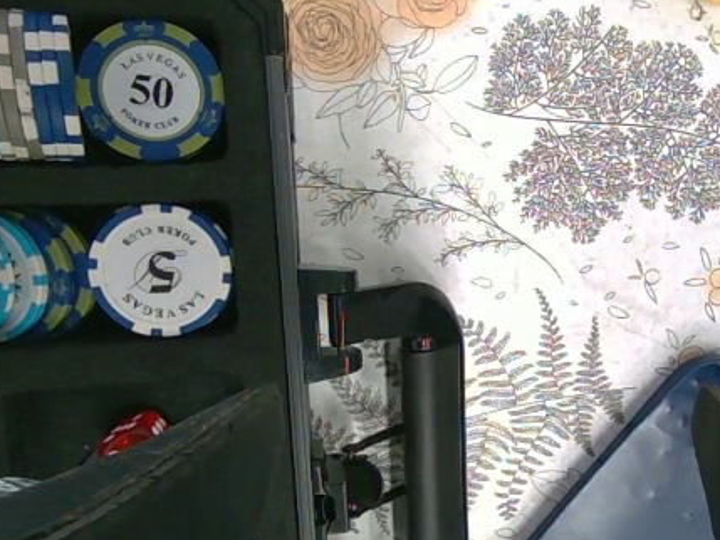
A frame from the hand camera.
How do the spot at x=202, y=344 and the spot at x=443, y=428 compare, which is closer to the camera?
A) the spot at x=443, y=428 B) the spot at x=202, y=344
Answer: B) the spot at x=202, y=344
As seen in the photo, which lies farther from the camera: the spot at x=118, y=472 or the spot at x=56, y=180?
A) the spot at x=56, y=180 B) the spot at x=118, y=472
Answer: A) the spot at x=56, y=180
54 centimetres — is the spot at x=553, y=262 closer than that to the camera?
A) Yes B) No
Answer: A) Yes
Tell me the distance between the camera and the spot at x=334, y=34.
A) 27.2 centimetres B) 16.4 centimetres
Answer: A) 27.2 centimetres
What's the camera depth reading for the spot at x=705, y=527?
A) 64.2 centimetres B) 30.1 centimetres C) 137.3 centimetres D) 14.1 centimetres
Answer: B) 30.1 centimetres
